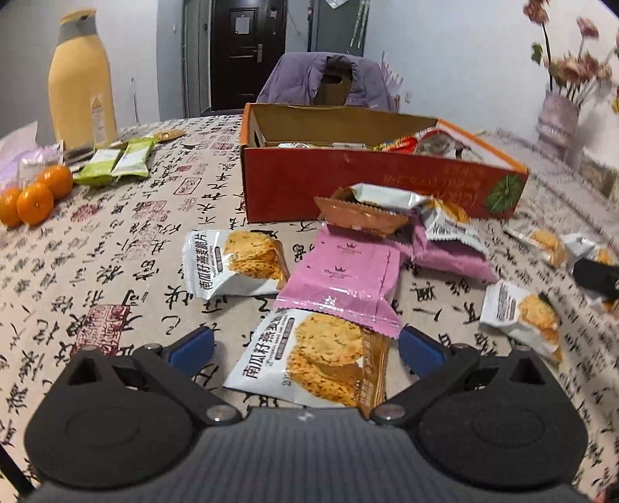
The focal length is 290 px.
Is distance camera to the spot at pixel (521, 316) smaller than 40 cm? yes
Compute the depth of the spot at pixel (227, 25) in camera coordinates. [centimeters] 327.8 cm
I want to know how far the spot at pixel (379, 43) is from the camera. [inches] 79.4 in
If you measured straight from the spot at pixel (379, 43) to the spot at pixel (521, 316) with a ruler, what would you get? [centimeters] 275.1 cm
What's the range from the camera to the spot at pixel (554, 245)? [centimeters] 24.2 cm
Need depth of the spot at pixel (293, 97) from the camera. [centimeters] 106.2 cm
